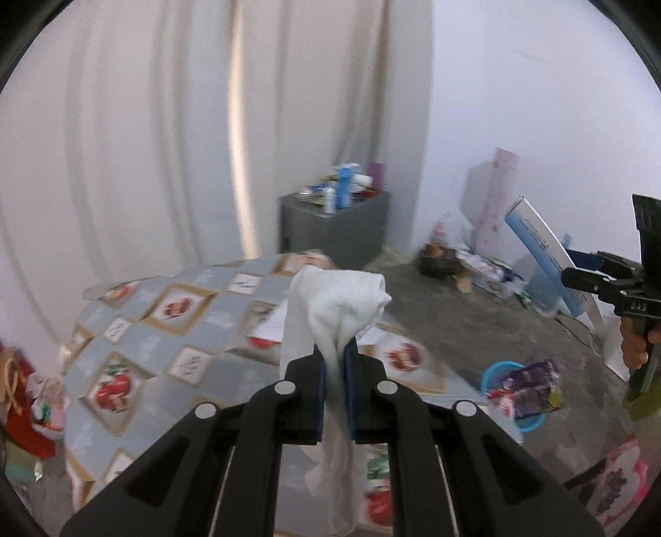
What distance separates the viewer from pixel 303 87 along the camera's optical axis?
942 mm

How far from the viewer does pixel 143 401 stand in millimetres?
246

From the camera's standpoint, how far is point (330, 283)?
0.125 metres

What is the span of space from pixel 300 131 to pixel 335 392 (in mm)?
1223

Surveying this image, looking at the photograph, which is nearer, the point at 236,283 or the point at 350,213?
the point at 236,283

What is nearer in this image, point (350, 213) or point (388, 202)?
point (350, 213)

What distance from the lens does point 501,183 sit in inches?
44.90

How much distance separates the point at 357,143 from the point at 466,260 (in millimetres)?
920

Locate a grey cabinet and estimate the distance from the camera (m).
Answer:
(334, 231), 1.038 m

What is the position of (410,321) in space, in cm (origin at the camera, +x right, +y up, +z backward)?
(35.2, -19.9, -104.7)

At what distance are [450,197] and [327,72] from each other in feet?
3.429

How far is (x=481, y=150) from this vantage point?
130.6 cm

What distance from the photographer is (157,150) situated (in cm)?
74.9

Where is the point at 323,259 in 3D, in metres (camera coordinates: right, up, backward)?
(-0.012, 0.036, -0.556)

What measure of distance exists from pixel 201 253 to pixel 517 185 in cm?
177.6

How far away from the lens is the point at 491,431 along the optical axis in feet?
0.165

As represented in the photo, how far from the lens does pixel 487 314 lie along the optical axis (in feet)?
3.516

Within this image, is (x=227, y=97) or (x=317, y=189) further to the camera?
(x=317, y=189)
